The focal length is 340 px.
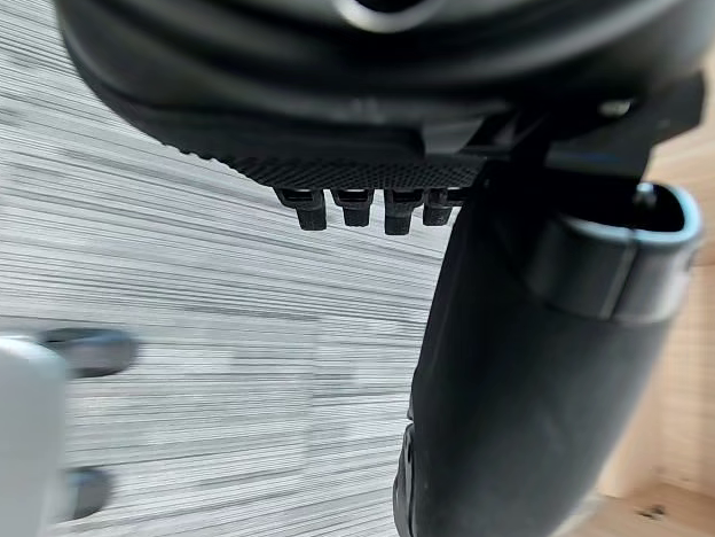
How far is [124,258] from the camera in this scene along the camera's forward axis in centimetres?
52.6

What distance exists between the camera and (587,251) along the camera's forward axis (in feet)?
0.134

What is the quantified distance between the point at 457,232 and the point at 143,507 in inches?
26.42

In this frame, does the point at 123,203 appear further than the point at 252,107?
Yes

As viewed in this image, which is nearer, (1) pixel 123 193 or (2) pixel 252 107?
(2) pixel 252 107

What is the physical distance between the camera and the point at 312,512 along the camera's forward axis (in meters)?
0.650

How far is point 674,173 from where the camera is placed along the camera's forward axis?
28.99 inches

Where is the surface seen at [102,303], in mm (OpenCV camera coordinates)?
(-365, 51, 507)

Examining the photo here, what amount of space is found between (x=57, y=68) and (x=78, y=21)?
2.149 feet

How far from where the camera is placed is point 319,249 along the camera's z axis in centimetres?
70.2

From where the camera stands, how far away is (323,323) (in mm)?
697

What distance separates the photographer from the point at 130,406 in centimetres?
51.4

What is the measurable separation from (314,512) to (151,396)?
0.384m

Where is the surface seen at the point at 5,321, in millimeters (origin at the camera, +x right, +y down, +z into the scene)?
(-453, 69, 451)

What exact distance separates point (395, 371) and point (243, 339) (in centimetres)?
36.0

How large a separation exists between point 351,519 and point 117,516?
1.394ft

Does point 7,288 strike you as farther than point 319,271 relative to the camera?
No

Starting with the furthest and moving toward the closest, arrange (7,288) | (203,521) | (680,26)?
(203,521) → (7,288) → (680,26)

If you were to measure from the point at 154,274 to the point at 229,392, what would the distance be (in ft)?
0.750

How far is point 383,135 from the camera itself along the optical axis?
0.051 meters

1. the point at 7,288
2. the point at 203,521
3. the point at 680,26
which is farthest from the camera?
the point at 203,521

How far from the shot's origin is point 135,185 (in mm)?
543

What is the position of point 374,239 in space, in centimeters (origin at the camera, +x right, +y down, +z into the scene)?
(3.9, -6.7, 78.1)
